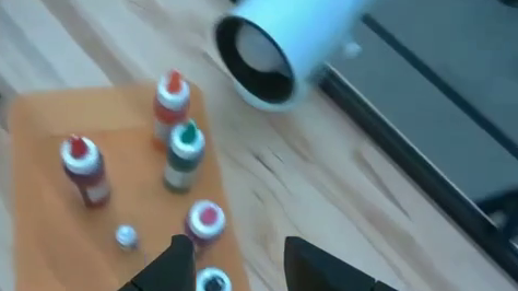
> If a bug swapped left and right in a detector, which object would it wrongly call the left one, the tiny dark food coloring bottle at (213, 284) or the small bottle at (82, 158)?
The tiny dark food coloring bottle
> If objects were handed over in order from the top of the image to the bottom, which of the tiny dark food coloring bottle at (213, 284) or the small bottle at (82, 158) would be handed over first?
The small bottle
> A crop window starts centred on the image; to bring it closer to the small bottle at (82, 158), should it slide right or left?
Left
